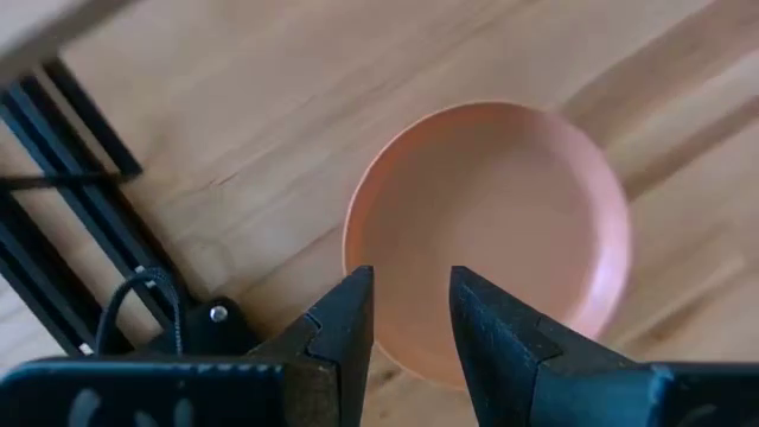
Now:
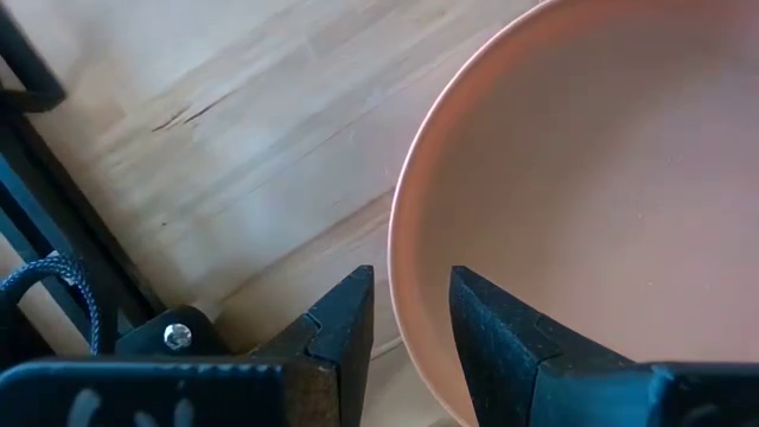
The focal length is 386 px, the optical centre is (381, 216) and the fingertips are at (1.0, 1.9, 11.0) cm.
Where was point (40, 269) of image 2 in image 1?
[135, 279]
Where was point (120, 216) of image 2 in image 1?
[175, 244]
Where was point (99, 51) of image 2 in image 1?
[165, 145]
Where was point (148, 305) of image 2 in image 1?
[192, 299]
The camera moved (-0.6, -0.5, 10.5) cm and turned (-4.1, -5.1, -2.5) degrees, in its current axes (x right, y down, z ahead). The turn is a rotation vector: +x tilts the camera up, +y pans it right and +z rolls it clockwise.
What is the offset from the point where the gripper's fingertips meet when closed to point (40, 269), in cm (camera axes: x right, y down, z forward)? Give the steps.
Same point in image 1: (135, 279)
Lens distortion: small
Corrected for the turn = (135, 279) rotated by (4.1, 5.1, 2.5) degrees = (181, 239)
Shift in x = 181 - 40 = 141 px
Pixels from centre = 181 - 381 = -200 px
Depth = (focal length * move right - pixels from centre * move ahead) / shift = (386 * (-0.6) - (-200) * 10.5) / 141 = (-231.6 - (-2100)) / 141 = 1868.4 / 141 = 13.3 cm
Right of the camera: about -11.9 cm
Down from the camera: about 1.9 cm
From the fingertips = (right, down, depth) - fingertips = (-11.9, 1.9, 13.3) - (1.0, 1.9, 11.0) = (-12.9, 0.0, 2.3) cm
Would the fingertips close on that exact spot? no
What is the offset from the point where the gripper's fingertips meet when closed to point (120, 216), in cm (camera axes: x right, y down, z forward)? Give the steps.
Same point in image 1: (175, 244)
Lens distortion: small
Corrected for the turn = (175, 244) rotated by (4.1, 5.1, 2.5) degrees = (217, 208)
Shift in x = 217 - 120 = 97 px
Pixels from centre = 217 - 381 = -164 px
Depth = (focal length * move right - pixels from centre * move ahead) / shift = (386 * (-0.6) - (-164) * 10.5) / 97 = (-231.6 - (-1722)) / 97 = 1490.4 / 97 = 15.4 cm
Right of the camera: about -10.6 cm
Down from the camera: about 0.0 cm
From the fingertips = (right, down, depth) - fingertips = (-10.6, 0.0, 15.4) - (1.0, 1.9, 11.0) = (-11.6, -1.9, 4.4) cm
Would the fingertips close on that exact spot? no
